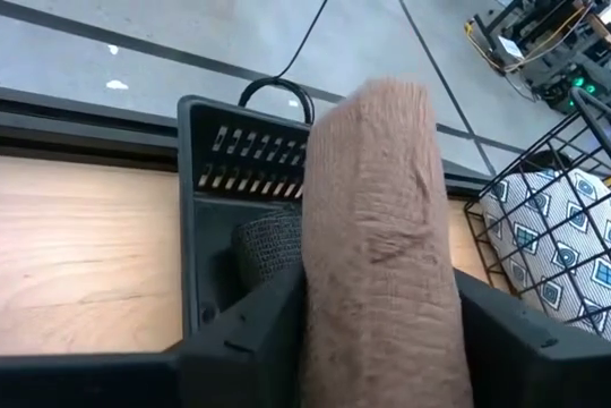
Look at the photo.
Looking at the pack and the dark roll seen at [267, 245], the one closer to the robot's fingers is the dark roll.
Projected onto the approach axis, the distance from the fingertips to the small black tray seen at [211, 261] comes to five centimetres.
The Euclidean distance from the gripper fingertips to the brown oblong roll seen at [379, 227] is three centimetres.
The side offset from the fingertips to the small black tray works out to seven centimetres to the left.
